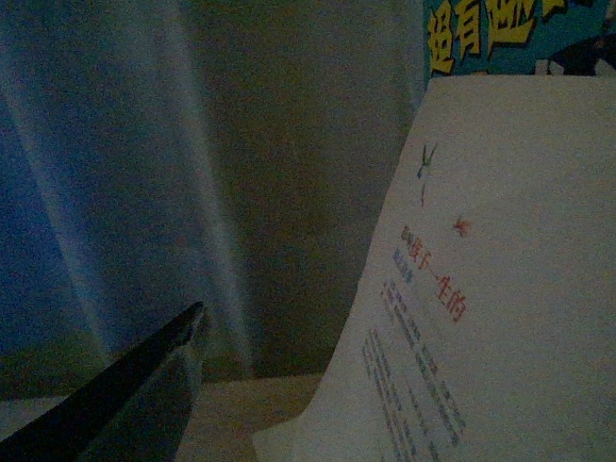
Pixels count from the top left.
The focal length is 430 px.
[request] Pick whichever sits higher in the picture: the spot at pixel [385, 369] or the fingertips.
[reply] the fingertips
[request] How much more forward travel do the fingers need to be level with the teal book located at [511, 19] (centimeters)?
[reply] approx. 5.4 centimeters
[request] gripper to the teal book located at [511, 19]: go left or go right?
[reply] right
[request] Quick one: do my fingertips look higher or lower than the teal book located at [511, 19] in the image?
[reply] lower
